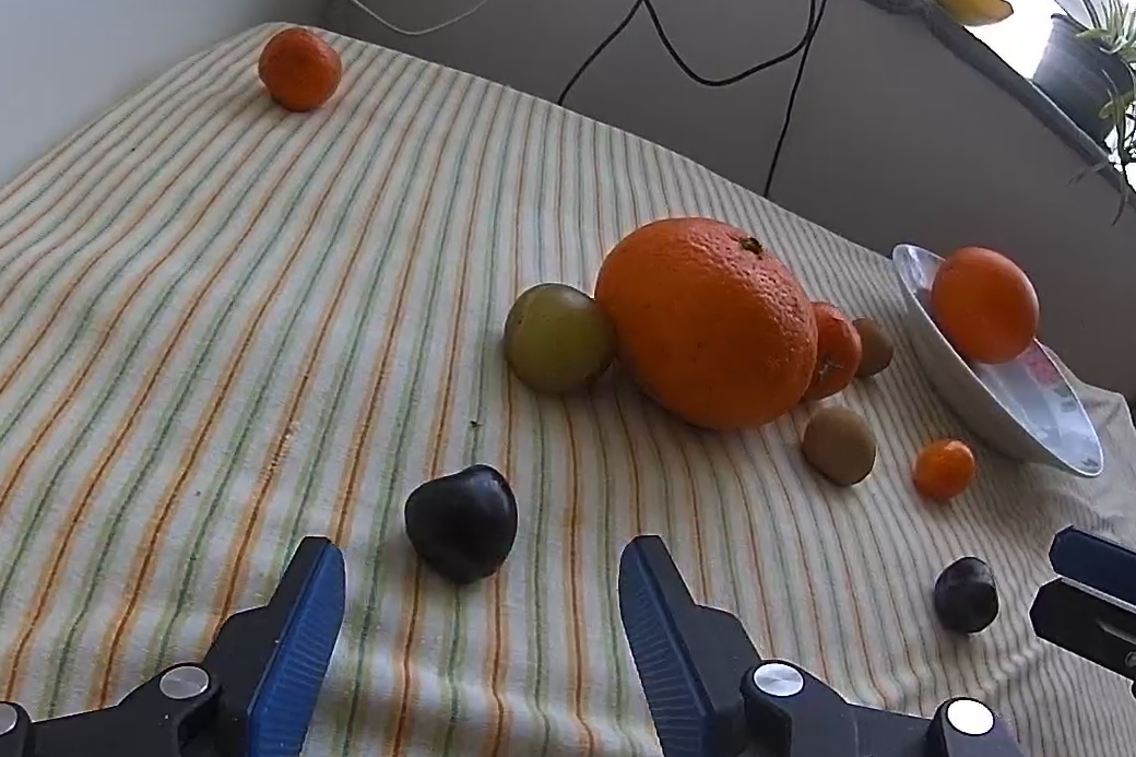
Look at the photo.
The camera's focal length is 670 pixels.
- Suppose another picture is butted against this photo's right edge. Is the white flowered plate seen at (1033, 405) nearer that shared border than the opposite edge?
A. no B. yes
- B. yes
- Which side of the photo is the white flowered plate seen at (1033, 405) not on, right or left?
A. right B. left
- B. left
